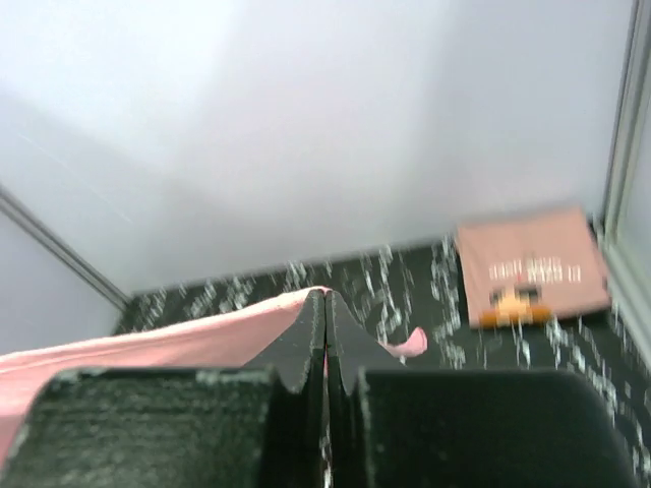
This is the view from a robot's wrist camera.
the salmon t-shirt located at column 529, row 268 depth from viewpoint: 27.0 in
the spot at column 155, row 144 depth from viewpoint: 29.2 in
the spot at column 174, row 68 depth from viewpoint: 25.0 in
the spot at column 602, row 61 depth from viewpoint: 22.4 in
the spot at column 588, row 17 depth from viewpoint: 21.0 in
